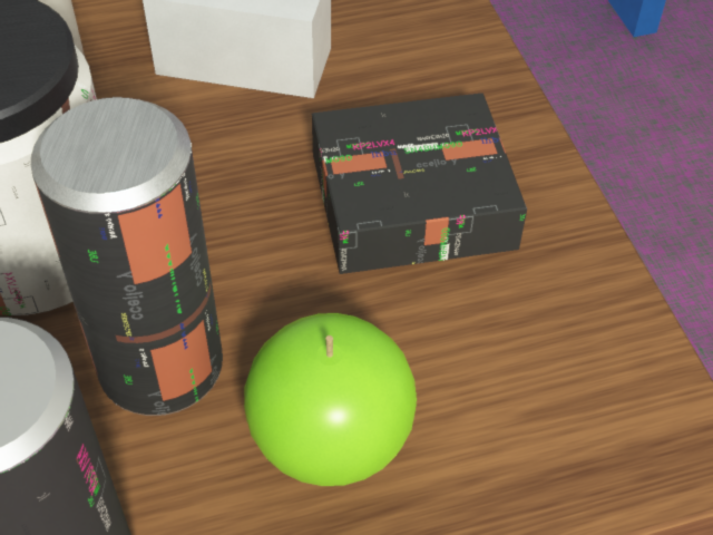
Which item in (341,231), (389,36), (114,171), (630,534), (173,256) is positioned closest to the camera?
(114,171)

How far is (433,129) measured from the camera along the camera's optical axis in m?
0.51

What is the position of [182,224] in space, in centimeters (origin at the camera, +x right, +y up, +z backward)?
(-6.0, 1.5, -36.8)

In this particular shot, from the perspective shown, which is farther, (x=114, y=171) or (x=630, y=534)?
(x=630, y=534)

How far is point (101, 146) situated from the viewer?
35.6 centimetres

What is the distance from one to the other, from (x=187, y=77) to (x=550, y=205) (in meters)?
0.20

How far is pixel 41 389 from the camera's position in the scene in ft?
0.97

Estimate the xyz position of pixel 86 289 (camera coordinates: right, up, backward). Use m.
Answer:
(-0.096, -0.008, -0.381)

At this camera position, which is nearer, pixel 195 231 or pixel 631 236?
pixel 195 231

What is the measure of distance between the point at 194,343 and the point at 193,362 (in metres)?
0.01

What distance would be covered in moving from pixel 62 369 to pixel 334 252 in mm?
213

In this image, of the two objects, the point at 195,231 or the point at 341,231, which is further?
the point at 341,231

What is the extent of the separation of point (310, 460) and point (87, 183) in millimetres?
128

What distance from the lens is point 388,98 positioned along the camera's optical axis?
0.57 metres

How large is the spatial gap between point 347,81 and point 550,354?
0.20 metres

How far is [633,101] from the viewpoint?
1.61 m

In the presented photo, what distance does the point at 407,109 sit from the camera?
0.52m

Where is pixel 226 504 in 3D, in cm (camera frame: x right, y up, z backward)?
(-5.1, -9.3, -42.2)

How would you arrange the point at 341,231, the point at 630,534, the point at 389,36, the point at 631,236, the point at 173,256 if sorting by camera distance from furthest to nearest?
the point at 631,236 > the point at 389,36 > the point at 341,231 > the point at 630,534 > the point at 173,256

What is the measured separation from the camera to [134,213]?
34.7 cm

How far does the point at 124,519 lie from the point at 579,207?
10.48 inches

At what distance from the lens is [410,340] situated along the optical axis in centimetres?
47.2

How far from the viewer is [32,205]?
0.42 meters
